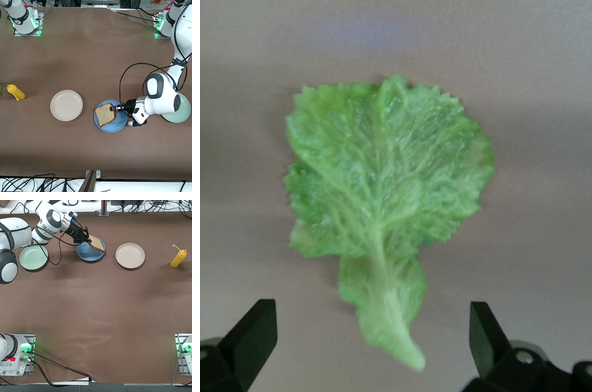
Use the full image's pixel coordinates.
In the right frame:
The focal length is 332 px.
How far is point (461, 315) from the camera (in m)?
0.245
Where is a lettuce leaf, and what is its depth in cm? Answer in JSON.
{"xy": [388, 204], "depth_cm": 17.9}
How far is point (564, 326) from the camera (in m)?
0.252
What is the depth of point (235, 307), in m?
0.237
